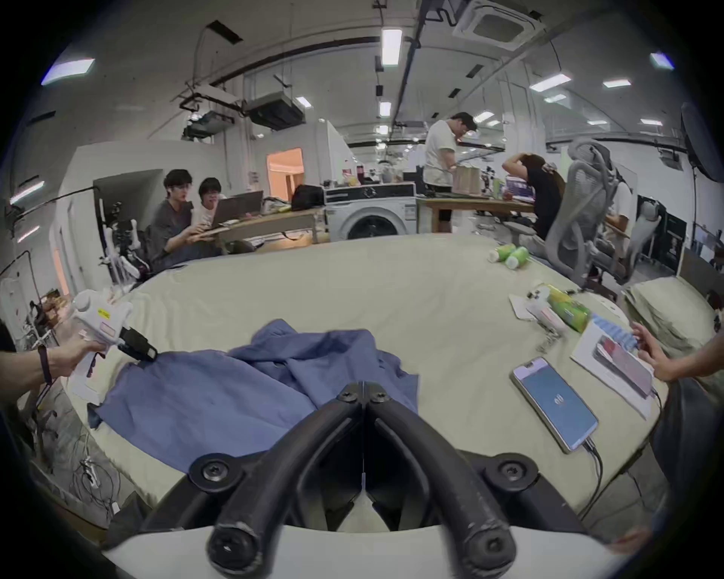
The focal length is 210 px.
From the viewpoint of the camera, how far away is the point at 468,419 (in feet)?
0.66

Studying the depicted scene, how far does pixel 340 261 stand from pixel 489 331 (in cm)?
56.3

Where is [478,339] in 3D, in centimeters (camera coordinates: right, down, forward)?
(19.7, 8.4, 32.2)

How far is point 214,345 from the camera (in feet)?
1.18

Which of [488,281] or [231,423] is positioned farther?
[488,281]

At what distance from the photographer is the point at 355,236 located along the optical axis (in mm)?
1431

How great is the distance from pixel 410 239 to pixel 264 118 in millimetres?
5732

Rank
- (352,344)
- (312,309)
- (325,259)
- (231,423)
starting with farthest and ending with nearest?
(325,259), (312,309), (352,344), (231,423)

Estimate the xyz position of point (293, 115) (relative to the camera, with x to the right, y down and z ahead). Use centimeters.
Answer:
(-184.2, -466.2, 431.6)

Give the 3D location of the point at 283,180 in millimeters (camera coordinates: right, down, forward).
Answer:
(-2406, -3339, 5719)

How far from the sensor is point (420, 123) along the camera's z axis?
20.957ft

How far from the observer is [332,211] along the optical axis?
133.7 centimetres

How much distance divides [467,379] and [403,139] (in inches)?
352.87

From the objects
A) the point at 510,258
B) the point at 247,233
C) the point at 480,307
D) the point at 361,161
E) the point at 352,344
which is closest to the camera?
the point at 352,344

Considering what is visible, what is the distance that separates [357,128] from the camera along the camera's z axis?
21.378 ft

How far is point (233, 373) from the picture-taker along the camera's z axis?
0.894ft

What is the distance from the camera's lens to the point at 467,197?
49.04 inches

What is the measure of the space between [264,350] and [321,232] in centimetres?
121.3

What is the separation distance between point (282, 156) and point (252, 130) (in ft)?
4.50

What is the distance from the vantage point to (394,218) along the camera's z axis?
4.409 feet

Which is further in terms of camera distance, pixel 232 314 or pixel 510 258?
pixel 510 258

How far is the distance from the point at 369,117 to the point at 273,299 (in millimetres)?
8474

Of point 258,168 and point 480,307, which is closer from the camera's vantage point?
point 480,307
